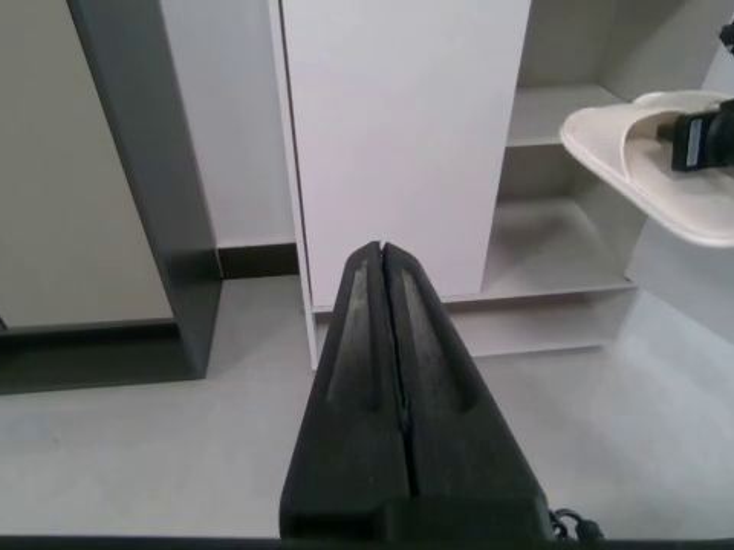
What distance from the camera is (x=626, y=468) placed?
25.26 inches

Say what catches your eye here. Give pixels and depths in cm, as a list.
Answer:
- white slippers [664, 168]: 39.8 cm

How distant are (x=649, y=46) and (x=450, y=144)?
1.002 feet

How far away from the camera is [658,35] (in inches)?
24.18

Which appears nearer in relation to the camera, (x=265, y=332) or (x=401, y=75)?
(x=401, y=75)

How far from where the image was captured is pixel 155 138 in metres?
0.588

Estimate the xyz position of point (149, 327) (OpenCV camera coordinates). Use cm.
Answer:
(-33.9, 8.2, 75.4)

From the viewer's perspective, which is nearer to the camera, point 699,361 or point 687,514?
point 687,514

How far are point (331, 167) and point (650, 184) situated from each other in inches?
11.86

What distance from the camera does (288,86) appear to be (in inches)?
19.31

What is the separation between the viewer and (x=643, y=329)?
2.649 feet

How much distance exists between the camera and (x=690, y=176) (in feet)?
1.275

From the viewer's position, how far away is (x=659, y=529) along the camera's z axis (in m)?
0.587

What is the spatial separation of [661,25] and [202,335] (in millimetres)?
722

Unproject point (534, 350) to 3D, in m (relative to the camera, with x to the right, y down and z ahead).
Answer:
(0.256, 0.117, 0.779)

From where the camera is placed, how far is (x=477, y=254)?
0.639 meters

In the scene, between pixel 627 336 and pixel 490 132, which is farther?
pixel 627 336

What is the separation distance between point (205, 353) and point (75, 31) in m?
0.461
